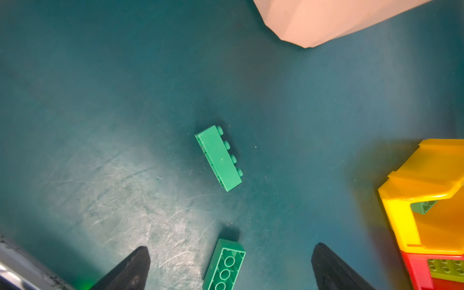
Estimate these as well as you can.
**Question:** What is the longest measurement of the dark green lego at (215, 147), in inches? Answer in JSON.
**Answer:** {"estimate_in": 2.5}

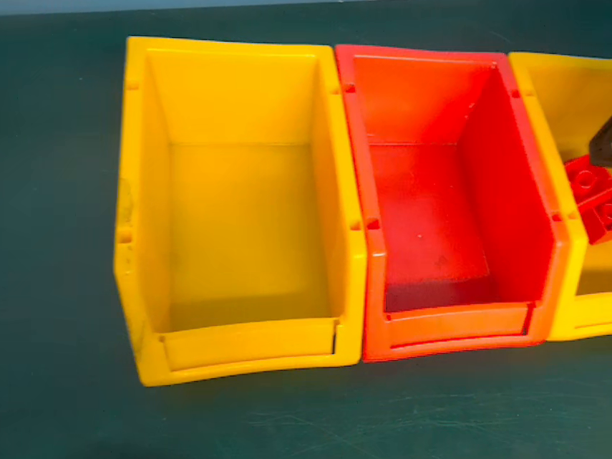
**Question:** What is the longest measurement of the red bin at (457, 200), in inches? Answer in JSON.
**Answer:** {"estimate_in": 7.0}

